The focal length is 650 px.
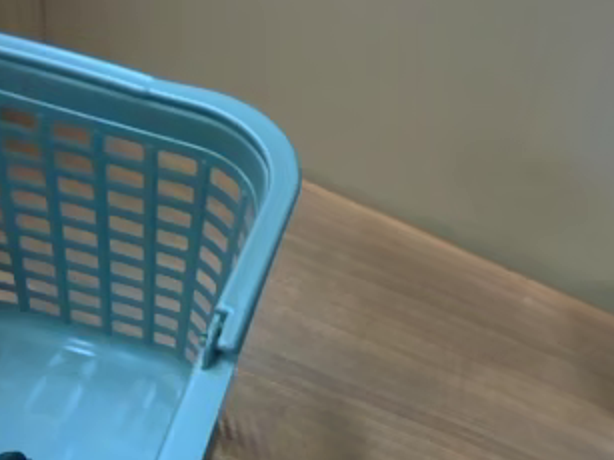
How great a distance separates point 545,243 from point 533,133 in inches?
5.48

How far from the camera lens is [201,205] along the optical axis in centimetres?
43.5

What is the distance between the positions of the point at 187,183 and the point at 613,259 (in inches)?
19.25

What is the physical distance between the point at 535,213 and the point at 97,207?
45.5 cm

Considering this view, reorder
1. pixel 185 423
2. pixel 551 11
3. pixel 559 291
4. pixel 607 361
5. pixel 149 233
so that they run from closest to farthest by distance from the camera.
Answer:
1. pixel 185 423
2. pixel 149 233
3. pixel 551 11
4. pixel 607 361
5. pixel 559 291

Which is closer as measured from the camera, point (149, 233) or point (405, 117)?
point (149, 233)

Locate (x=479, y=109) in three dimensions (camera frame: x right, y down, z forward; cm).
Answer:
(17.4, -12.2, 64.6)

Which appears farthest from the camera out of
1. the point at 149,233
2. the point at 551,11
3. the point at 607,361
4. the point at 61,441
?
the point at 607,361

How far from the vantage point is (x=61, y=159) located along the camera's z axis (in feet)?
1.474

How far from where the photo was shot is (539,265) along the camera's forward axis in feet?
2.388

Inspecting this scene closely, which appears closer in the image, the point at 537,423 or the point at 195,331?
the point at 195,331

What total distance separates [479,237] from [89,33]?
517mm

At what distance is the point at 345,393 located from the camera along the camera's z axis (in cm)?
59.4

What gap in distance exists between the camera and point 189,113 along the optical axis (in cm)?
39.8

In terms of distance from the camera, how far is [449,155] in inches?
27.26

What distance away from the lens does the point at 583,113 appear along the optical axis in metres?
0.602

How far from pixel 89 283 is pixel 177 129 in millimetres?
187

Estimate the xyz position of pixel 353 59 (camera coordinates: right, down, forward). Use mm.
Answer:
(49, -175, 671)

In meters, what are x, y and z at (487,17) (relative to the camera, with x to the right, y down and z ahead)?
(0.165, -0.195, 0.588)

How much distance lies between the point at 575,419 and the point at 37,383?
48.7 centimetres

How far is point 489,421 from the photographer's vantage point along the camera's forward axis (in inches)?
23.37

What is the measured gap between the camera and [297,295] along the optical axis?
0.666 m

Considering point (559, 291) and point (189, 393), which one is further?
point (559, 291)
